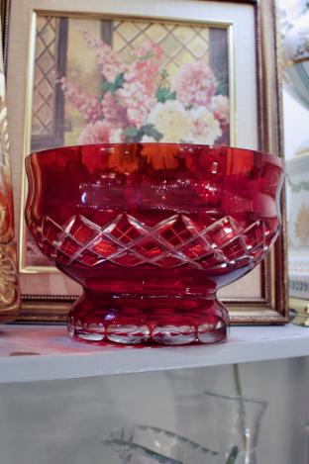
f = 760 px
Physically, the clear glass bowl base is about 13 centimetres in length.
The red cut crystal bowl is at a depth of 59 centimetres.
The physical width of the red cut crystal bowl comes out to 19 centimetres.
